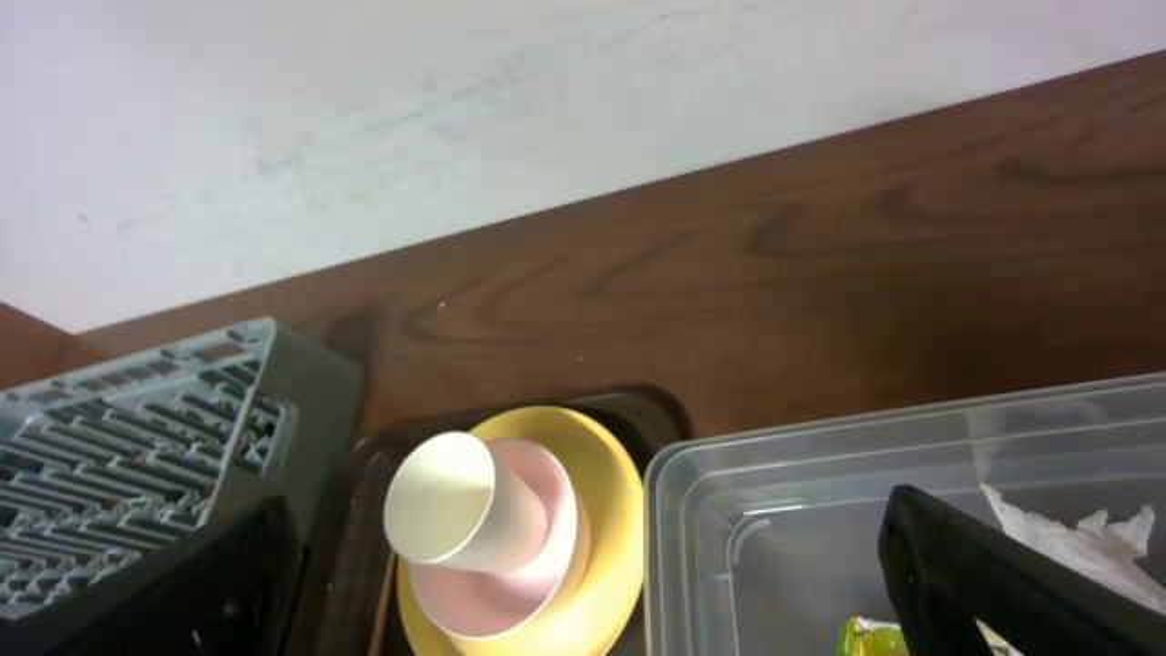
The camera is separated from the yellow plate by 0.34 m.
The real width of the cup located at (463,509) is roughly 0.09 m.
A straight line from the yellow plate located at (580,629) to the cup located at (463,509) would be 0.10 m long.
